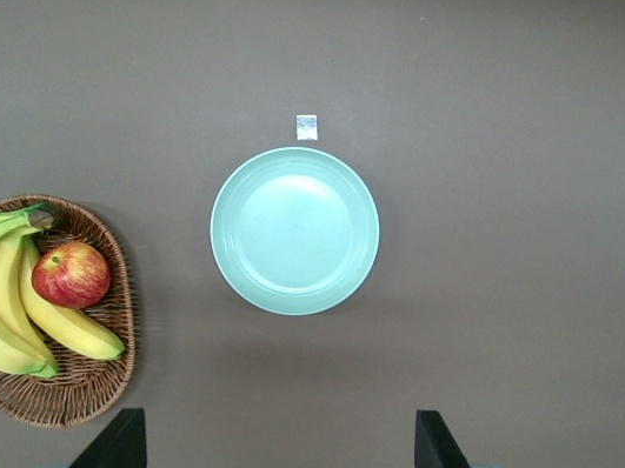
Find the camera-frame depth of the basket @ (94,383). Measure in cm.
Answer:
55.5 centimeters or so.
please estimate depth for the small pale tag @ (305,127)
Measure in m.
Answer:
The small pale tag @ (305,127) sits about 0.550 meters away.
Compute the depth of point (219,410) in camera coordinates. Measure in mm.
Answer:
572 millimeters.
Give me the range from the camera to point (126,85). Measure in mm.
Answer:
It's about 544 millimeters away.
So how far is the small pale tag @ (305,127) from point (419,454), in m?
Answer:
Roughly 0.456 meters in a straight line.
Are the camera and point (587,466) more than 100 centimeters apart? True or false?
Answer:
false
